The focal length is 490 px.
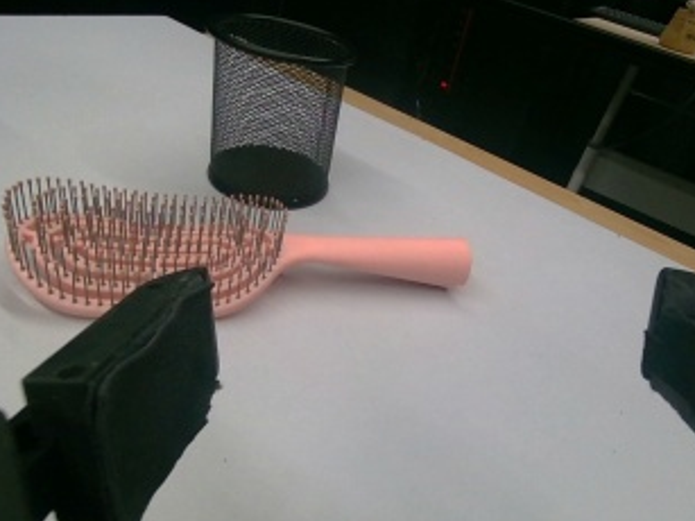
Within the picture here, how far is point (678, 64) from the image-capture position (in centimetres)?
90.6

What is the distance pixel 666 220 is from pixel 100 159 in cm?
170.2

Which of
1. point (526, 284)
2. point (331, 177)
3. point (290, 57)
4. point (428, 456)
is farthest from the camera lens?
point (331, 177)

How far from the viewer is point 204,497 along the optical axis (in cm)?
17.1

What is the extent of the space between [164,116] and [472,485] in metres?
0.355

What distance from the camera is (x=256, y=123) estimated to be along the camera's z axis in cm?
29.3

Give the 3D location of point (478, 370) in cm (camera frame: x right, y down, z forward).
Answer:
(6.6, 5.5, 24.1)

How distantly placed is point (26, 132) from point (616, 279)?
0.417 m

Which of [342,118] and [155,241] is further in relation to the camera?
[342,118]

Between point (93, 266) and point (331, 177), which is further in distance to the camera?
point (331, 177)

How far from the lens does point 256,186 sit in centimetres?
31.8

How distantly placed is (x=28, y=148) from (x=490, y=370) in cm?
31.3

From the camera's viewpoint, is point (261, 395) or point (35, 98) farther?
point (35, 98)

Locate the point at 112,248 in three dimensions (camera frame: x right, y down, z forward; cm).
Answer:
(-10.7, -0.6, 23.4)

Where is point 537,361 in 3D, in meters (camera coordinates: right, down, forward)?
(0.101, 0.053, 0.253)

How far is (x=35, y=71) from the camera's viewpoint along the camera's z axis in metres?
0.423

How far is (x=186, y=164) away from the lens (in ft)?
1.154

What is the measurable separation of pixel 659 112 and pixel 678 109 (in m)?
0.050

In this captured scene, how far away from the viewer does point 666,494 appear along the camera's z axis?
20.0 cm

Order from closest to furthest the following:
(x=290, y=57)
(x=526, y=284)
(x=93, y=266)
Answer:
(x=93, y=266) → (x=290, y=57) → (x=526, y=284)

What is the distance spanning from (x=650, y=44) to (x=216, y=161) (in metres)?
1.119

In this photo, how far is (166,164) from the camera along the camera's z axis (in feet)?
1.137

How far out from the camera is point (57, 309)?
8.70 inches
